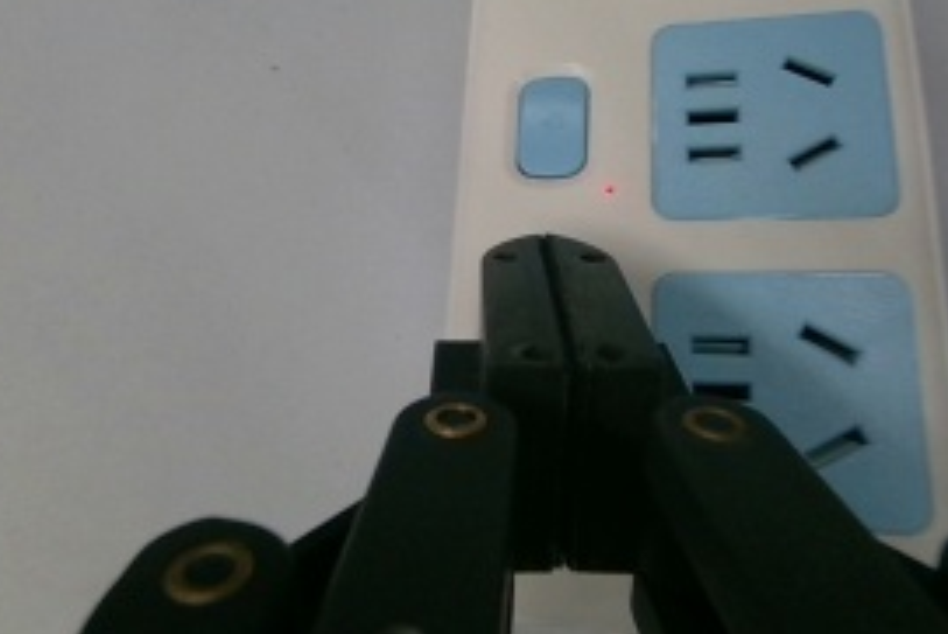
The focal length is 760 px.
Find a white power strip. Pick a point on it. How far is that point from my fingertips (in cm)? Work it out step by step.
Where the fingertips would meet: pixel (524, 285), depth ≈ 11.2 cm
White power strip: pixel (694, 92), depth ≈ 11.9 cm
Ahead = object depth − fingertip depth = 11.9 − 11.2 = 0.7 cm
Right of the fingertips ≈ 2.7 cm
Down from the fingertips ≈ -3.0 cm
Total distance = √(ahead² + right² + down²) = √(0.7² + 2.7² + (-3.0)²) = 4.1 cm
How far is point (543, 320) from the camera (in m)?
0.080
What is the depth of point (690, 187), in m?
0.114
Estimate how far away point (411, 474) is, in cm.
6.2
